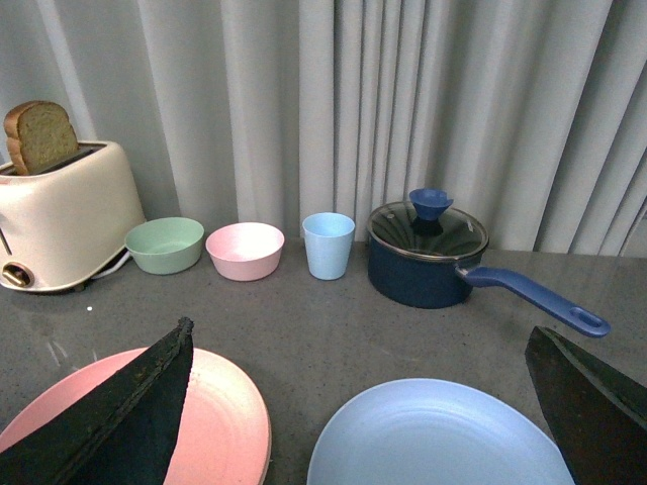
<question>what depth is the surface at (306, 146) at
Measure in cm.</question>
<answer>60.6</answer>
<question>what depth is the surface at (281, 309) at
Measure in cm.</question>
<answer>53.7</answer>
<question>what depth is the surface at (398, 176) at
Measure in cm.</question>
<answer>62.8</answer>
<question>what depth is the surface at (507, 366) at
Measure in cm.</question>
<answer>45.8</answer>
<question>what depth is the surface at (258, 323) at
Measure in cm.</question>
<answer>51.2</answer>
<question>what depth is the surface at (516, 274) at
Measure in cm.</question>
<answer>47.6</answer>
